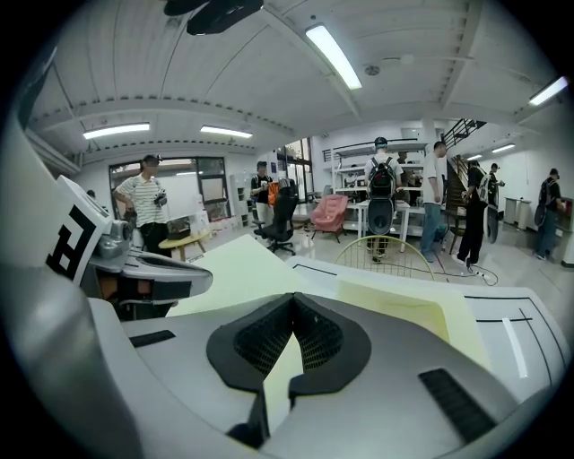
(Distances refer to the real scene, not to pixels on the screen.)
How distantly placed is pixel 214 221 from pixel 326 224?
305.7 cm

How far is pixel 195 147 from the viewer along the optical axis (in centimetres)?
294.9

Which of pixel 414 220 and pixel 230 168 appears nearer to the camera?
pixel 414 220

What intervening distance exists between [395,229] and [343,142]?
6.533 m

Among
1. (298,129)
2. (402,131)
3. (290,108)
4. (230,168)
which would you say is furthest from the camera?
(402,131)

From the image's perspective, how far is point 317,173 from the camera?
6.893 meters

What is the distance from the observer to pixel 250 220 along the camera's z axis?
4.299 metres

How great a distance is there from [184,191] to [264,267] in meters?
4.420

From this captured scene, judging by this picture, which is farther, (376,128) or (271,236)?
(376,128)

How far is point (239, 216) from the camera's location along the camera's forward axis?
159.98 inches

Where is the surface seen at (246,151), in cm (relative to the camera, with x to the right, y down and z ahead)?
(-177.5, -266.6, 414.3)

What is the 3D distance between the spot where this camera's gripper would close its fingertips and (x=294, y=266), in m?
0.301

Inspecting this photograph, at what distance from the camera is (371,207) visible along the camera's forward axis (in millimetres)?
1612

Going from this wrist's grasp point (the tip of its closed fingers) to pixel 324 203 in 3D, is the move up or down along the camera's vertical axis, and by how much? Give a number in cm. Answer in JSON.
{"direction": "up", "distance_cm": 60.7}

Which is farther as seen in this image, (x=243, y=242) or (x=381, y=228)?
(x=381, y=228)

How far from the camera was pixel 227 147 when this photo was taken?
3610 mm

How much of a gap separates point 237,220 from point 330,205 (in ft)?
9.448

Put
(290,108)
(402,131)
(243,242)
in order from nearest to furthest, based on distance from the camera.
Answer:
(243,242) < (290,108) < (402,131)

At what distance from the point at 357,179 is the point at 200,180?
4258 millimetres

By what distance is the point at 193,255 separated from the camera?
231.5 cm

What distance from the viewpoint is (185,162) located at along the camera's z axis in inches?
118.04

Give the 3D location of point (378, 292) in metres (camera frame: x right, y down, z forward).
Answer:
(0.133, 0.106, 0.194)

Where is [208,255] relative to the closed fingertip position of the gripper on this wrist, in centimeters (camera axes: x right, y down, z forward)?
(-19.6, 0.6, 16.7)

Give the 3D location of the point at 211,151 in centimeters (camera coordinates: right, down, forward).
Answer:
(-264.7, -236.7, 341.1)

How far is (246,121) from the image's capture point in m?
2.259

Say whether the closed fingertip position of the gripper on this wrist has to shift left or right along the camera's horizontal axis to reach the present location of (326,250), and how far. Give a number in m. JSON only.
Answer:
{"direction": "right", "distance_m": 0.479}

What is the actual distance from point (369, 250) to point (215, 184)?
14.851ft
